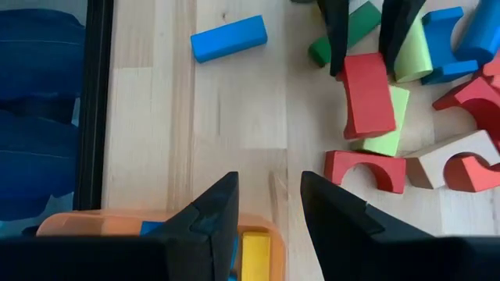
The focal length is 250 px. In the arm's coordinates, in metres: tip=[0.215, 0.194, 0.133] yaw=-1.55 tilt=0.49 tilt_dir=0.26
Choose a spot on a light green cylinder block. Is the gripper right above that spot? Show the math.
Light green cylinder block: at (414, 62)
Going straight down, the gripper lands at: (278, 175)
Offset right in the picture ≈ 0.121 m
Offset up in the picture ≈ 0.101 m
Picture right, in the arm's axes = (cos(yaw), sin(yaw)) = (cos(-1.55), sin(-1.55)) = (0.021, -1.000)
Picture up, in the arm's axes = (-sin(yaw), cos(yaw)) = (1.000, 0.021)
Move = offset right × picture right + offset up × picture up = 0.121 × (0.021, -1.000) + 0.101 × (1.000, 0.021) = (0.104, -0.119) m
Target = tip + move = (0.215, 0.194) + (0.104, -0.119) = (0.319, 0.075) m
Length of the move = √(0.104² + (-0.119)²) = 0.158 m
Lined up (within 0.02 m)? 0.158 ≥ 0.02, so no
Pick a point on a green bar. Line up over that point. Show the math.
Green bar: at (365, 18)
Going straight down, the gripper lands at: (278, 175)
Offset right in the picture ≈ 0.085 m
Offset up in the picture ≈ 0.151 m
Picture right, in the arm's axes = (cos(yaw), sin(yaw)) = (cos(-1.55), sin(-1.55)) = (0.021, -1.000)
Picture up, in the arm's axes = (-sin(yaw), cos(yaw)) = (1.000, 0.021)
Move = offset right × picture right + offset up × picture up = 0.085 × (0.021, -1.000) + 0.151 × (1.000, 0.021) = (0.153, -0.082) m
Target = tip + move = (0.215, 0.194) + (0.153, -0.082) = (0.368, 0.112) m
Length of the move = √(0.153² + (-0.082)²) = 0.174 m
Lined up already (within 0.02 m)? 0.174 ≥ 0.02, so no
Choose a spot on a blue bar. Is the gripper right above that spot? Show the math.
Blue bar: at (216, 43)
Going straight down, the gripper lands at: (278, 175)
Offset right in the picture ≈ -0.059 m
Offset up in the picture ≈ 0.130 m
Picture right, in the arm's axes = (cos(yaw), sin(yaw)) = (cos(-1.55), sin(-1.55)) = (0.021, -1.000)
Picture up, in the arm's axes = (-sin(yaw), cos(yaw)) = (1.000, 0.021)
Move = offset right × picture right + offset up × picture up = -0.059 × (0.021, -1.000) + 0.130 × (1.000, 0.021) = (0.129, 0.062) m
Target = tip + move = (0.215, 0.194) + (0.129, 0.062) = (0.344, 0.256) m
Length of the move = √(0.129² + 0.062²) = 0.143 m
Lined up (within 0.02 m)? 0.143 ≥ 0.02, so no
